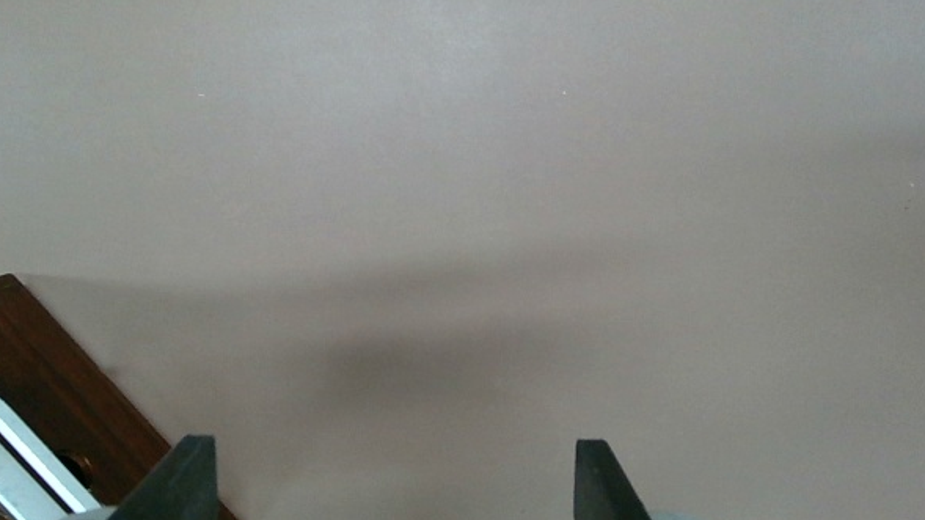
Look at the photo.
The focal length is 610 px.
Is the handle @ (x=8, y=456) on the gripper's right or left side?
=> left
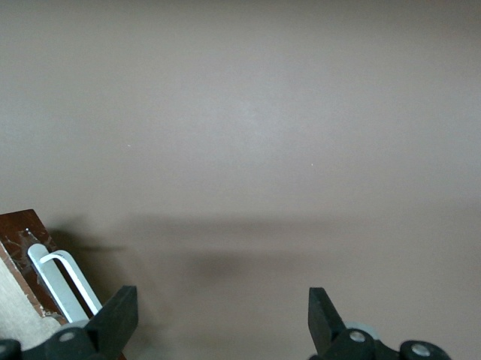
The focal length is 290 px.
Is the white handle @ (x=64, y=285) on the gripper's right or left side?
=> left
